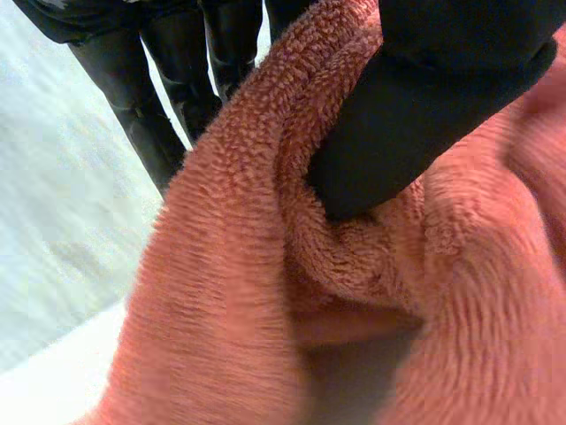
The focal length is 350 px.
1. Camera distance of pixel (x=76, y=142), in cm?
About 53.6cm.
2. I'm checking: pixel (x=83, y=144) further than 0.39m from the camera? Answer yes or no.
Yes.
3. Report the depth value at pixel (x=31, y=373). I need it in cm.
About 43.6cm.
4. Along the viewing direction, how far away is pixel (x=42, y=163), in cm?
About 50.5cm.
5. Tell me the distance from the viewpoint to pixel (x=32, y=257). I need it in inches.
About 19.1in.
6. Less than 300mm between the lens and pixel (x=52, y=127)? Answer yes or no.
No.
